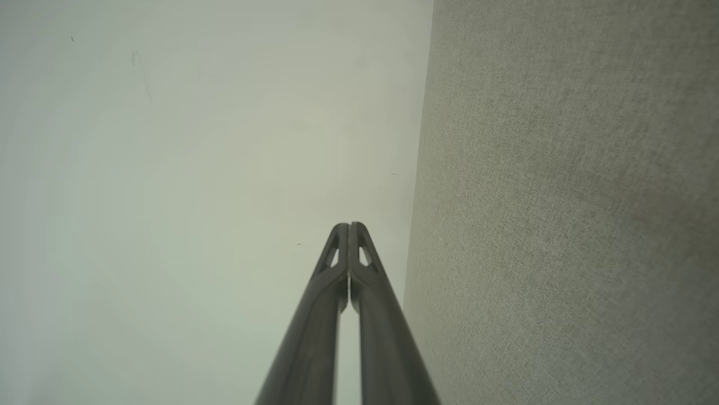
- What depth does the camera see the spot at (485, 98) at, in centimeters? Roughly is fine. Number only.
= 23
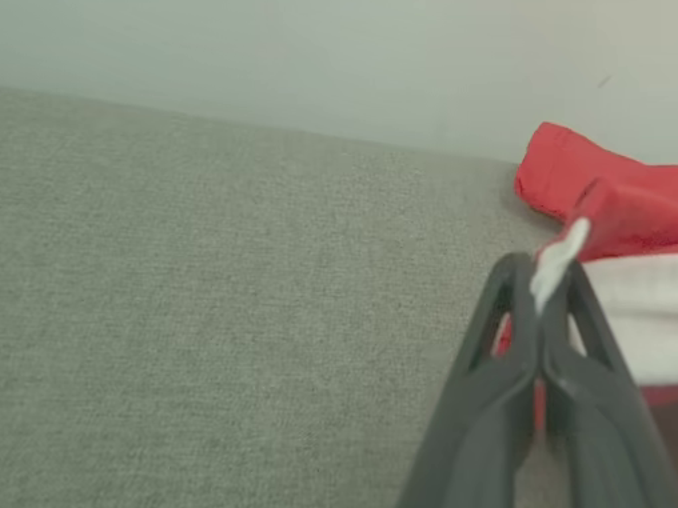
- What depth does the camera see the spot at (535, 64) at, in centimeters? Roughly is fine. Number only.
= 49
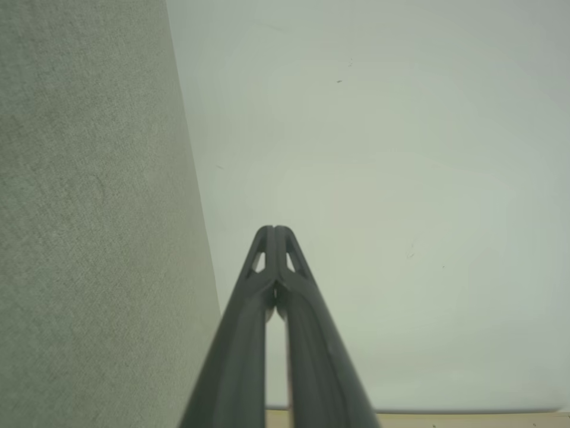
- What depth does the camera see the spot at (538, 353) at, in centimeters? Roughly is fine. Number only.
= 71
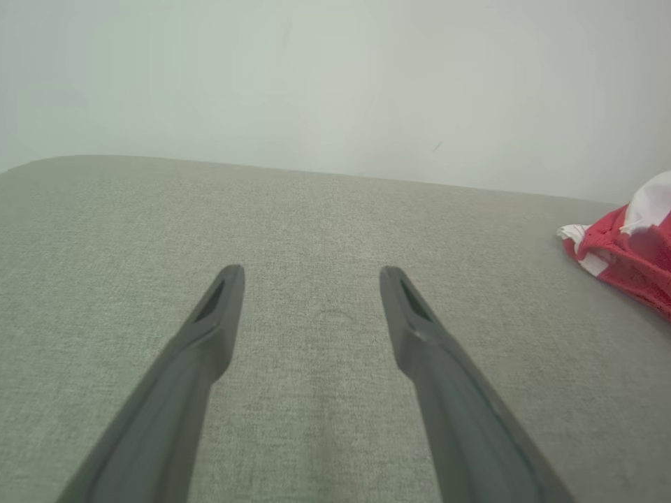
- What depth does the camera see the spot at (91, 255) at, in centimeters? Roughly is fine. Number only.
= 22
